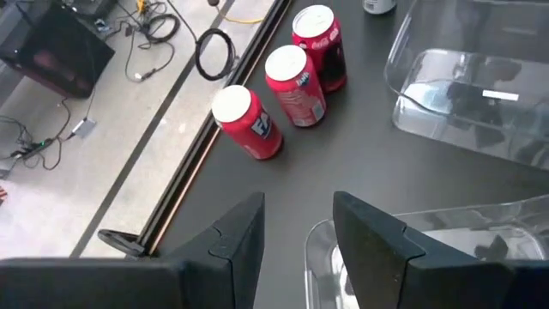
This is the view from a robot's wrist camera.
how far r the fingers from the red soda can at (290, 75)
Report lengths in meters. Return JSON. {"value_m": 0.262}
